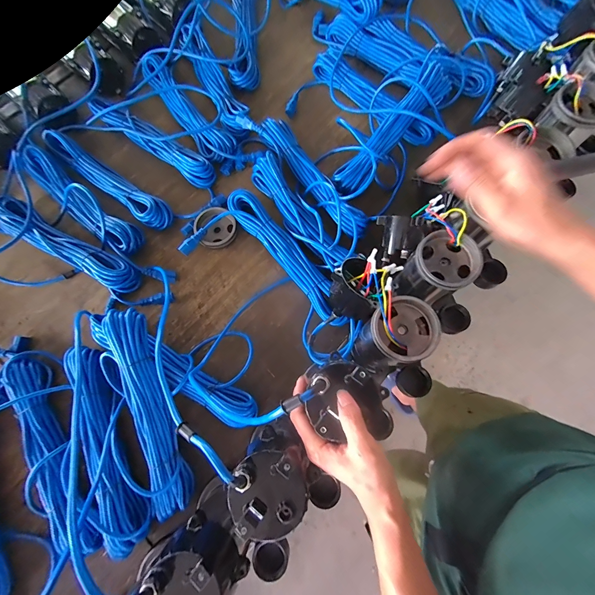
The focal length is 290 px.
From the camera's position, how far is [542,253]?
11.09 inches

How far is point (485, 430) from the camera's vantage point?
46.1 cm

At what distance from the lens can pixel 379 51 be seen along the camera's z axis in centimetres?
74.0

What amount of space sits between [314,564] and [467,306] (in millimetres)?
1313

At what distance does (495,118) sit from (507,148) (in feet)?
1.58

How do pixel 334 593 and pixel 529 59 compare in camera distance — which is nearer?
pixel 529 59

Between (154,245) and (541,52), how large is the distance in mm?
912

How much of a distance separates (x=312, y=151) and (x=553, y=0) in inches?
29.76

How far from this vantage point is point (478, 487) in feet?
1.21

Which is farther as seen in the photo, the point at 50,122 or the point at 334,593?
the point at 334,593

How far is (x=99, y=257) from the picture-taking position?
1.950ft

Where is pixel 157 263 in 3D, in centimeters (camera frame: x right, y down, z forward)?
(-31.0, -7.6, 65.0)

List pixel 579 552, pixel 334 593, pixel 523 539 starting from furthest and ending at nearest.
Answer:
pixel 334 593
pixel 523 539
pixel 579 552

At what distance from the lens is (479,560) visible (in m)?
0.32

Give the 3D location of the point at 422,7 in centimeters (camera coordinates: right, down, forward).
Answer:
(33.0, -76.9, 77.6)

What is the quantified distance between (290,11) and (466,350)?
1.44 metres

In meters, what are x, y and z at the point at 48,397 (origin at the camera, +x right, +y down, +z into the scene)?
(-0.462, 0.185, 0.543)

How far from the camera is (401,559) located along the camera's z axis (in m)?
0.28

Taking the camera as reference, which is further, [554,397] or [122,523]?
[554,397]

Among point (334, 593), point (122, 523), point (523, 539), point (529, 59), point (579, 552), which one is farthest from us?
point (334, 593)

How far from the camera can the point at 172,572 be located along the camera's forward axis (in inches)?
11.75

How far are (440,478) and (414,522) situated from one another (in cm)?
10.5

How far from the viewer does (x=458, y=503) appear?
14.73 inches
